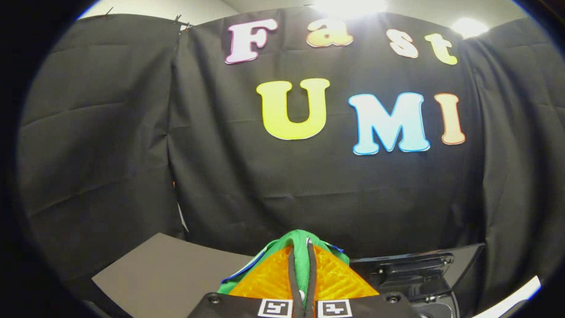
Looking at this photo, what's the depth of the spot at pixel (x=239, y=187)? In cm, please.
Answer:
90.6
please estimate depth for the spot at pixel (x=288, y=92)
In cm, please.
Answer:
84.9
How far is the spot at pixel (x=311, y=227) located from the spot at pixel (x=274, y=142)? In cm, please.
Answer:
46.9
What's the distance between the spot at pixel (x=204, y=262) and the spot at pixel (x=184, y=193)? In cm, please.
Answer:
60.8
